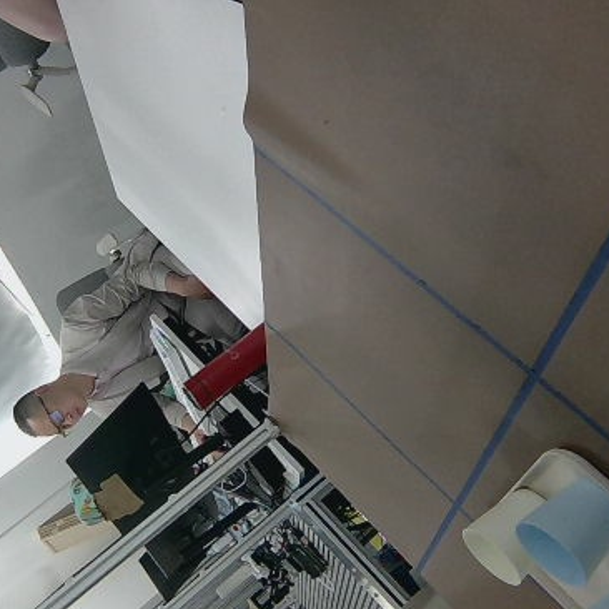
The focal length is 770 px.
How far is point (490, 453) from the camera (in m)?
0.890
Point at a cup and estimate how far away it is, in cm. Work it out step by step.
Location: (573, 529)
Opposite edges: (542, 566), (601, 488)
Apparent size = √((601 - 542)² + (566 - 488)²) = 98 px
Real size ≈ 9.6 cm
Depth = focal length · real size / apparent size = 770 · 9.6 / 98 = 75.4 cm
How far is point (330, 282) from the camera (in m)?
0.951
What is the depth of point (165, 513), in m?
1.496
